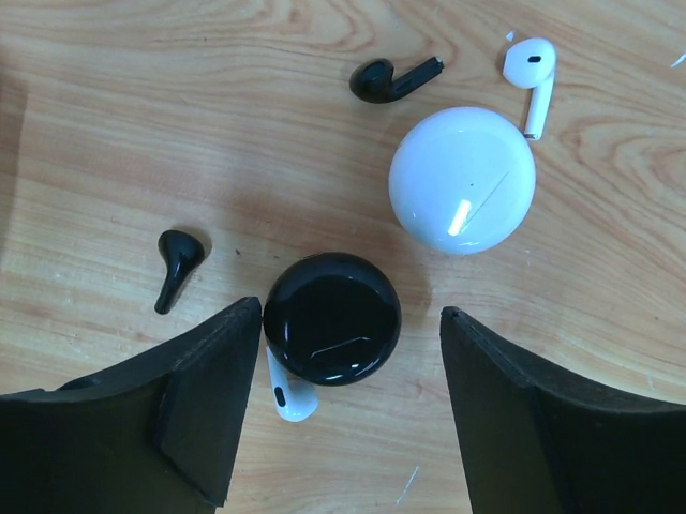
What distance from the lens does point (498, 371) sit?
89 mm

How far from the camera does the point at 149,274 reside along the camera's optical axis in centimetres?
15.5

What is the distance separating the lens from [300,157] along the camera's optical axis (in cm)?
14.9

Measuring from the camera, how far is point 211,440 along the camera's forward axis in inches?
4.02

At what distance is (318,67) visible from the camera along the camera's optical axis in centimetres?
14.2

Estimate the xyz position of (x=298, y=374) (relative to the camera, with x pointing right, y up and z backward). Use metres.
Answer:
(-0.018, -0.040, -0.147)

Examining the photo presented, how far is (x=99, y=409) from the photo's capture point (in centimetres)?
5.7

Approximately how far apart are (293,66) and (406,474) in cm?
17.1

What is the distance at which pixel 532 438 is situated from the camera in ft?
0.238

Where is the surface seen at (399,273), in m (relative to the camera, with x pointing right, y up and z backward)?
(0.019, -0.005, -0.161)

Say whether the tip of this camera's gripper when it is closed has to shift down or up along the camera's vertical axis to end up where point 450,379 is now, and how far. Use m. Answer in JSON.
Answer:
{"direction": "down", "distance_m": 0.019}

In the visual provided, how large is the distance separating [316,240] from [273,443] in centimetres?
8.8

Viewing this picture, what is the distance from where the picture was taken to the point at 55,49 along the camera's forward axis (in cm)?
13.6

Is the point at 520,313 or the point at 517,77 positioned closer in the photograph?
the point at 517,77

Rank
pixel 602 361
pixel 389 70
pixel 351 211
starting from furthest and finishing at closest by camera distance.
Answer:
pixel 602 361 > pixel 351 211 > pixel 389 70

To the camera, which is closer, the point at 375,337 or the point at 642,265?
the point at 375,337

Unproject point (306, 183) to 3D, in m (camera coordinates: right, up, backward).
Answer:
(-0.016, 0.028, -0.151)

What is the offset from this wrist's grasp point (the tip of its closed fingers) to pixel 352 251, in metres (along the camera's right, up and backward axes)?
(0.002, 0.022, -0.008)

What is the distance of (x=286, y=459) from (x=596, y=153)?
174mm

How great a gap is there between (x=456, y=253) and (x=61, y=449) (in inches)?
4.81

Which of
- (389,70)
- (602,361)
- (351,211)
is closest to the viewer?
(389,70)

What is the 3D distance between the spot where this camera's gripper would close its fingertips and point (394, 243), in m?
0.032

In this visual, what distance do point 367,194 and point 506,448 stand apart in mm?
96

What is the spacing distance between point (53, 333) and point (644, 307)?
0.236 metres

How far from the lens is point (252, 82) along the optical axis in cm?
14.2

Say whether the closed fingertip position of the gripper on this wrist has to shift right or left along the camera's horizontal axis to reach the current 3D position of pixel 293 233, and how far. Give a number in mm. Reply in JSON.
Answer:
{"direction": "left", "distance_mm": 20}

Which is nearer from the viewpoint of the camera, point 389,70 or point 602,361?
point 389,70
